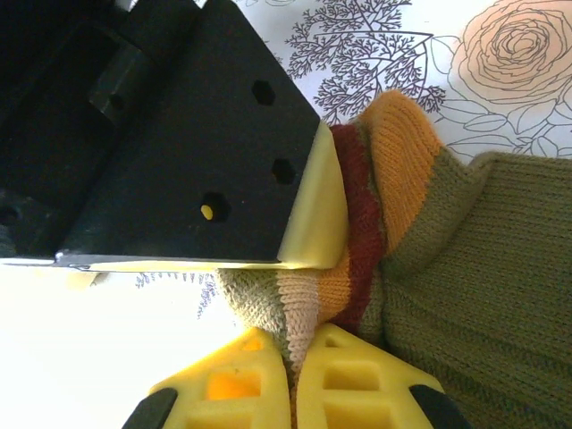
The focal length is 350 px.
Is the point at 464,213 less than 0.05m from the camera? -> no
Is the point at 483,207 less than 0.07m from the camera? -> no
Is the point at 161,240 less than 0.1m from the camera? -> yes
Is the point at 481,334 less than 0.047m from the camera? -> no
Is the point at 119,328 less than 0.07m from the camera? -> no
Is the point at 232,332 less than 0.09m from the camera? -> no
